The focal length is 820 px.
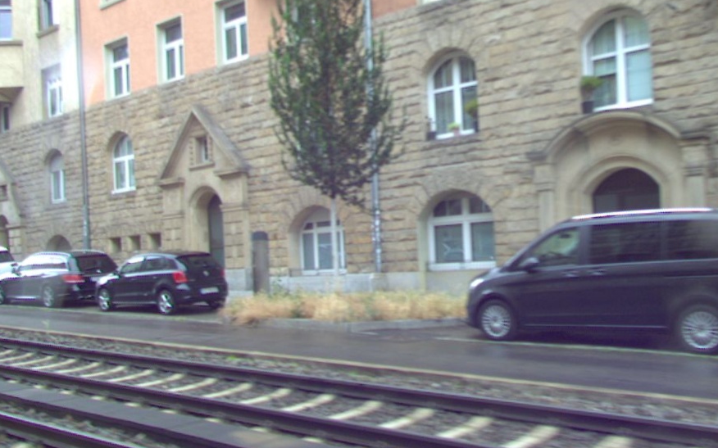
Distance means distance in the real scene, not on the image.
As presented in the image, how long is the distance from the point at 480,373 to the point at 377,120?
8.42 m

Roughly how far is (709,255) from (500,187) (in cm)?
788

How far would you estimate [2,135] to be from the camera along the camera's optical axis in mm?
35015

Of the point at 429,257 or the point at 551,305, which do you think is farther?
the point at 429,257

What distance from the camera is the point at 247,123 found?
23.9 meters

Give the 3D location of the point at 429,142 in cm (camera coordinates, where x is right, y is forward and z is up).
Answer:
(169, 1981, 192)

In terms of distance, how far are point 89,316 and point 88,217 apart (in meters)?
10.2

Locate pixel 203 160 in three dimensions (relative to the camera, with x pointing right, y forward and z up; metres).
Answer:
(-4.81, 25.64, 1.89)

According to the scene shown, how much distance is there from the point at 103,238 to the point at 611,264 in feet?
71.1

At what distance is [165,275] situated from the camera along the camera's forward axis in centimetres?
1906

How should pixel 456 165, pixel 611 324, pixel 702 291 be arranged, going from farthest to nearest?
pixel 456 165
pixel 611 324
pixel 702 291

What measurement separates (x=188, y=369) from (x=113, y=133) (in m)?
19.9

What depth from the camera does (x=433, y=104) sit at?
1995 centimetres

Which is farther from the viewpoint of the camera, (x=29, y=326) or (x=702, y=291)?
(x=29, y=326)

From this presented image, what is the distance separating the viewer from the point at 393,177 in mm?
20134

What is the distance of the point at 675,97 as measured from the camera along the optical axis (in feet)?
51.0

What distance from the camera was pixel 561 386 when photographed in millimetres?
7830

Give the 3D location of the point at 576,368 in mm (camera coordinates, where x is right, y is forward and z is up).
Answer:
(2598, 9666, -1675)

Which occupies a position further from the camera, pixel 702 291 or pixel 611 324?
pixel 611 324

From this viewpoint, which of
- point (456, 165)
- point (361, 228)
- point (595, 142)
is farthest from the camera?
point (361, 228)

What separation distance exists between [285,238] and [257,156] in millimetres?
2556

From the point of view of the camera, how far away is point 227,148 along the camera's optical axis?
24.2m

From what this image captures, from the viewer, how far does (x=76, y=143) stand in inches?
1194
